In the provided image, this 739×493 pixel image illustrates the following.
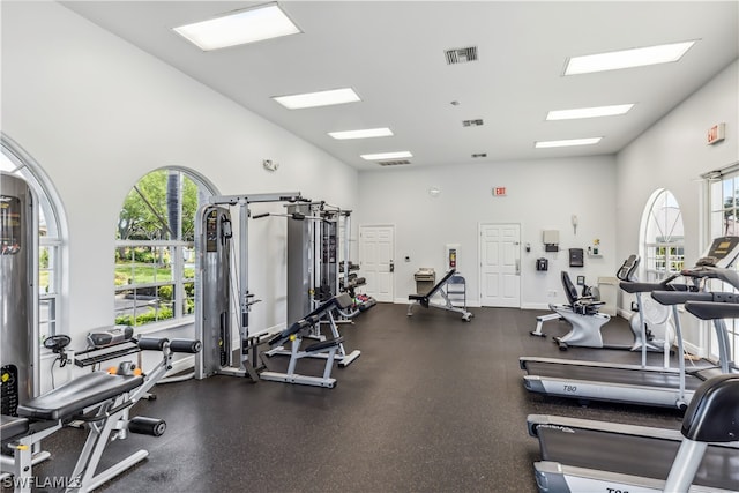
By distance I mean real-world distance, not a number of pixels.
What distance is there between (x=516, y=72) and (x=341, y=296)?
3104mm

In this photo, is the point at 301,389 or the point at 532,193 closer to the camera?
the point at 301,389

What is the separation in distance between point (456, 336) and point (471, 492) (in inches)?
153

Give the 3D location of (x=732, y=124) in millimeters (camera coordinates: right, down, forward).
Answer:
(3718, -1253, 3945)

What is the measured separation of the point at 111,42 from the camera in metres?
3.52

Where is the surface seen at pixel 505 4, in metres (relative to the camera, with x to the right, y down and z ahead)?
(1.07, -1.91, 3.04)

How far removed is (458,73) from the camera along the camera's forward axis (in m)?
4.25

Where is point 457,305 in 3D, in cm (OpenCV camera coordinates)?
(201, 134, 877)

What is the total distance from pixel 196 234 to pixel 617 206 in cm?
789

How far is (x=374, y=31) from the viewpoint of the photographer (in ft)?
11.3

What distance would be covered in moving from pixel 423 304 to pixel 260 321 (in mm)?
3459

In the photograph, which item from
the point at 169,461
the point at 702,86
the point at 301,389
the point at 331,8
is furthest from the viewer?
the point at 702,86

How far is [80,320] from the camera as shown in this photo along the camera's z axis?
3.25 meters

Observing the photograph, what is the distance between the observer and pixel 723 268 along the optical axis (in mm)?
2648

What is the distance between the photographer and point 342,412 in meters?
3.26

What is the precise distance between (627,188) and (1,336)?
8725 millimetres

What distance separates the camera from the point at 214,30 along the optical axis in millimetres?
3500

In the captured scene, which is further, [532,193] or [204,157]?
[532,193]

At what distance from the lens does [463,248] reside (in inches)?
352

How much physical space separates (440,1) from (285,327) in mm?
4977

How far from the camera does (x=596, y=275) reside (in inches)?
318

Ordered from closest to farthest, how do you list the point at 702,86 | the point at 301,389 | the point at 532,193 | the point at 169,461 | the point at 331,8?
1. the point at 169,461
2. the point at 331,8
3. the point at 301,389
4. the point at 702,86
5. the point at 532,193

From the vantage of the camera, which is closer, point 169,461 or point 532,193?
point 169,461
